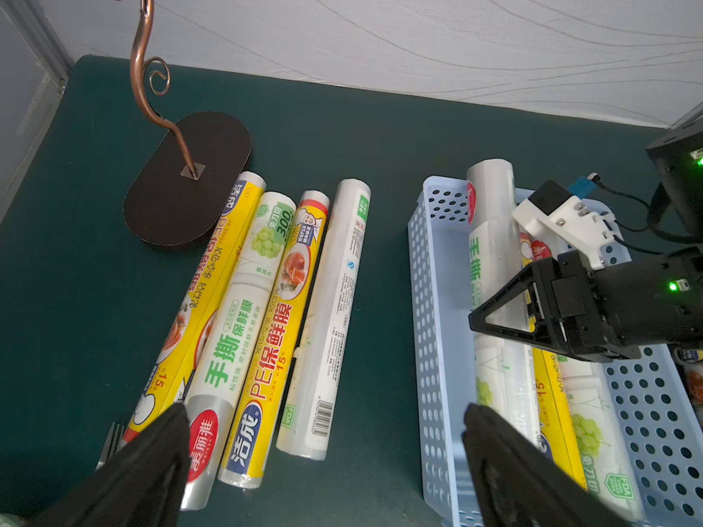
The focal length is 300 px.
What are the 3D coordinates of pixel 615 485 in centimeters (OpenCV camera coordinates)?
(24.9, 19.7, 30.5)

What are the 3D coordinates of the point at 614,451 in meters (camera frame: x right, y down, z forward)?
(0.258, 0.173, 0.316)

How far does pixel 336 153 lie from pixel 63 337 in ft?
1.356

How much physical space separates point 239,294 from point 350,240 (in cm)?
14.0

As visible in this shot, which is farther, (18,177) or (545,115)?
(545,115)

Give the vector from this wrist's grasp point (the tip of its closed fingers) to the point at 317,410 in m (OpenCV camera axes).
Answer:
(-0.027, 0.081, 0.184)

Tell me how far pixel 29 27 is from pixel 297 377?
1.981ft

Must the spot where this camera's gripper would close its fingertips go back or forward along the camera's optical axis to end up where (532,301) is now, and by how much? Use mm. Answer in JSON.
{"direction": "forward", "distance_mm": 157}

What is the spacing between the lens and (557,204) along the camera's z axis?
269 mm

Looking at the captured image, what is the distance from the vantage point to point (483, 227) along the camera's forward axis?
1.057ft

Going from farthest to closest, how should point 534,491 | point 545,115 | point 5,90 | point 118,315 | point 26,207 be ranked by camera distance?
point 545,115 > point 5,90 > point 26,207 > point 118,315 > point 534,491

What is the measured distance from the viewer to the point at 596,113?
25.20 inches

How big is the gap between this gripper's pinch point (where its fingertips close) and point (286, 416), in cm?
21.3

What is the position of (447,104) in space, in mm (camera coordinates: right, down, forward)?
(182, -286, 576)

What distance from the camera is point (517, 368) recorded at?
268 mm

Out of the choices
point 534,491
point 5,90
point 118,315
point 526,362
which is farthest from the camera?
point 5,90

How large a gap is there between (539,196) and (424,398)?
21.7 cm

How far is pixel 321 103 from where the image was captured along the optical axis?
20.31 inches

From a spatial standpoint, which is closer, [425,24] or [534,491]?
[534,491]

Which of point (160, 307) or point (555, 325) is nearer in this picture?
point (555, 325)

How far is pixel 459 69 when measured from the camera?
54.1cm

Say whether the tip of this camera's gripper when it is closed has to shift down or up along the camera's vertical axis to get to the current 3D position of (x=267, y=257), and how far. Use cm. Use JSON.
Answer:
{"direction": "up", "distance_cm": 5.5}

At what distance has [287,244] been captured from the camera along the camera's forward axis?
0.360 meters

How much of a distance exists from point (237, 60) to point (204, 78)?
0.213 ft

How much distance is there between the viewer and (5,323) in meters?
0.294

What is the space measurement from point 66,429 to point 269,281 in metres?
0.233

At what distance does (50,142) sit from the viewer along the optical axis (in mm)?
388
